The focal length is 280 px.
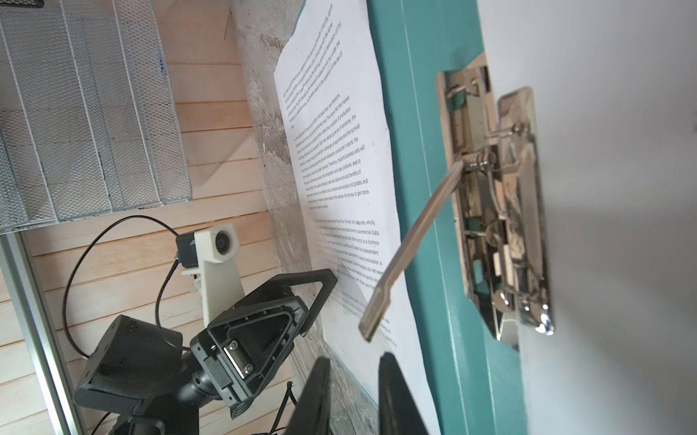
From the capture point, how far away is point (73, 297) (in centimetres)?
54.3

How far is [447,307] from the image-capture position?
130 millimetres

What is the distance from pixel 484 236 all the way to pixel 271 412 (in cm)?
83.7

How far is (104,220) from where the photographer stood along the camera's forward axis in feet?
1.81

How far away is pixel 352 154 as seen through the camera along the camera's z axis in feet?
0.61

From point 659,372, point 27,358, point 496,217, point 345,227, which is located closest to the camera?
point 659,372

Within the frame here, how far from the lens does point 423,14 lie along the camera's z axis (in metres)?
0.11

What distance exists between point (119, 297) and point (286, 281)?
51.0 cm

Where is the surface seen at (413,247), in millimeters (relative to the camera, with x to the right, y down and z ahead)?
(22, 10, 96)

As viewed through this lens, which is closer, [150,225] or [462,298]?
[462,298]

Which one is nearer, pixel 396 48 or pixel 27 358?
pixel 396 48

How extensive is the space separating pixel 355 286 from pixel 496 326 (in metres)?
0.14

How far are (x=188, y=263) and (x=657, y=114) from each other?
291mm

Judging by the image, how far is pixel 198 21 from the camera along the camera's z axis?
1.875 ft

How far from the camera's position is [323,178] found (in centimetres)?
25.0

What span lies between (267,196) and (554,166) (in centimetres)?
53.7

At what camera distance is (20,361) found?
51.7 centimetres

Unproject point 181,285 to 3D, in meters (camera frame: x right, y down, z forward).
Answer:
(-0.368, 0.139, 0.623)

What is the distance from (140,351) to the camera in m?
0.25

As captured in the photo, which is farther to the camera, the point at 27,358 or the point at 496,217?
the point at 27,358

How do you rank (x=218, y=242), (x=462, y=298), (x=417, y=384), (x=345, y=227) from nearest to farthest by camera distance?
(x=462, y=298), (x=417, y=384), (x=345, y=227), (x=218, y=242)

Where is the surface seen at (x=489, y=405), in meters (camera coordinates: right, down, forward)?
(0.058, 0.073, 0.118)
